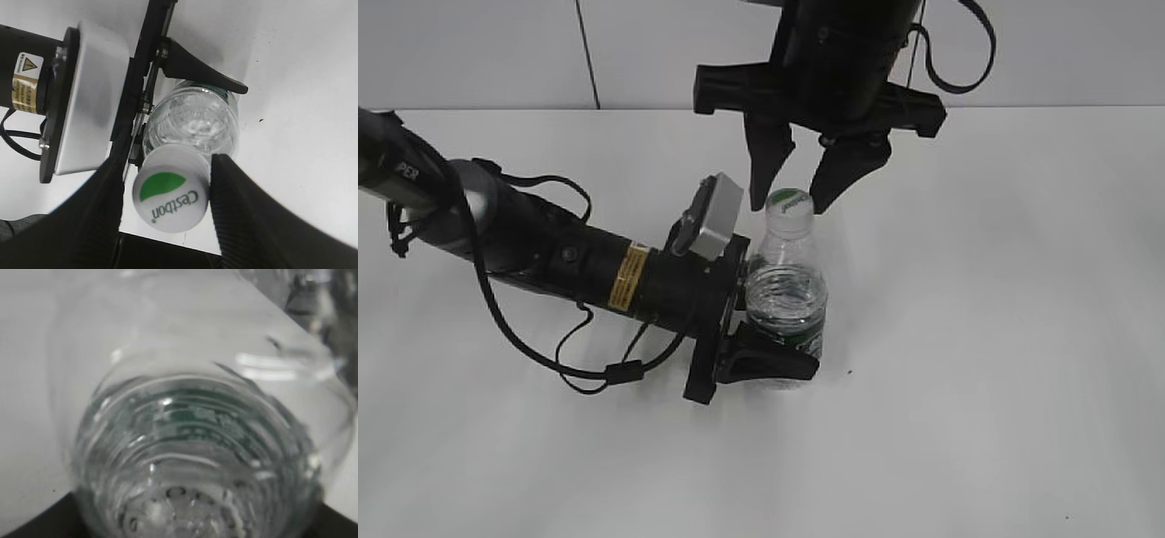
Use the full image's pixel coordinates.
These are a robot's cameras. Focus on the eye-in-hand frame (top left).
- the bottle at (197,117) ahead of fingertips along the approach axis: 0.05 m.
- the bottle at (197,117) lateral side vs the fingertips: Right.
